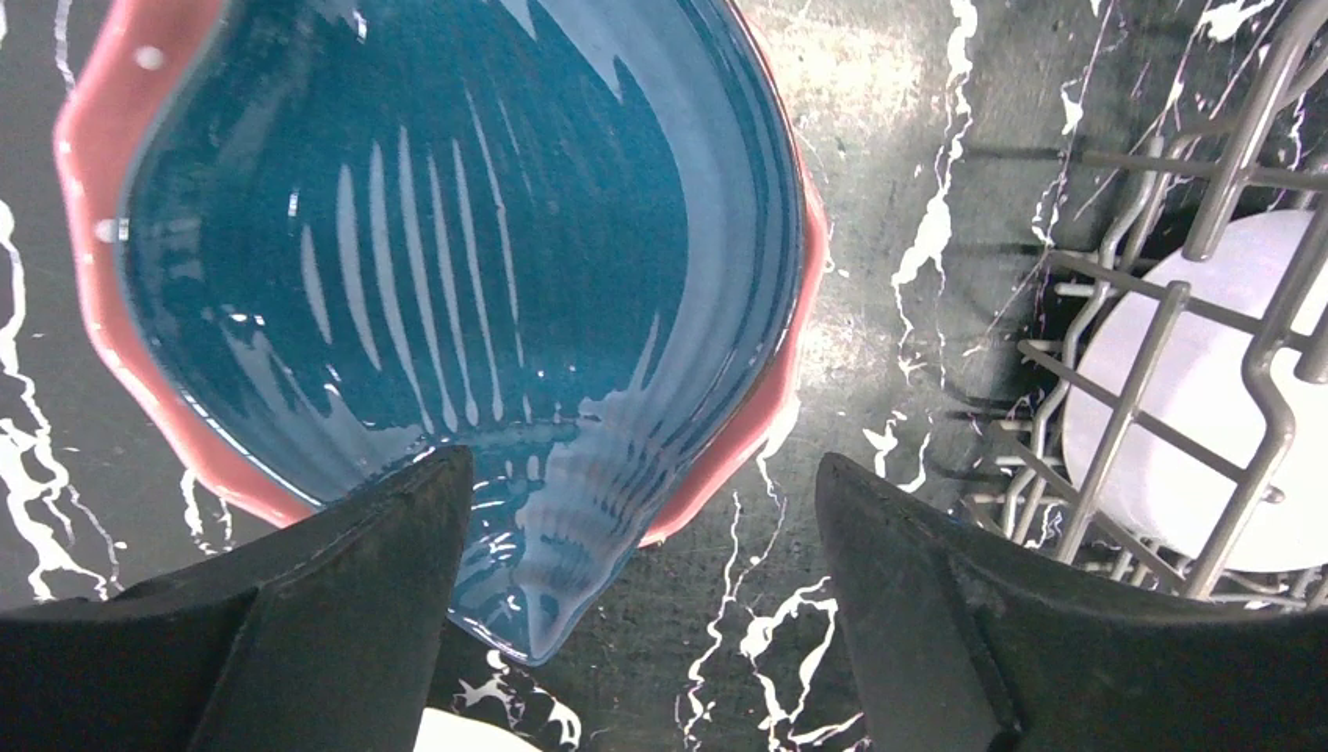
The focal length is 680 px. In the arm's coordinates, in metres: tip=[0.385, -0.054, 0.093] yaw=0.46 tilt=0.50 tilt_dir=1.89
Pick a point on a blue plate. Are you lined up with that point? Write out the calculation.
Blue plate: at (462, 238)
Going straight down, the gripper lands at: (632, 397)
Offset right in the picture ≈ -0.044 m
Offset up in the picture ≈ 0.041 m
Picture right, in the arm's axes = (cos(yaw), sin(yaw)) = (cos(0.46), sin(0.46)) = (0.896, 0.444)
Picture up, in the arm's axes = (-sin(yaw), cos(yaw)) = (-0.444, 0.896)
Move = offset right * picture right + offset up * picture up = -0.044 * (0.896, 0.444) + 0.041 * (-0.444, 0.896) = (-0.058, 0.017) m
Target = tip + move = (0.385, -0.054) + (-0.058, 0.017) = (0.327, -0.037) m
Length of the move = sqrt((-0.058)^2 + 0.017^2) = 0.060 m
Lined up (within 0.02 m)? 0.060 >= 0.02, so no
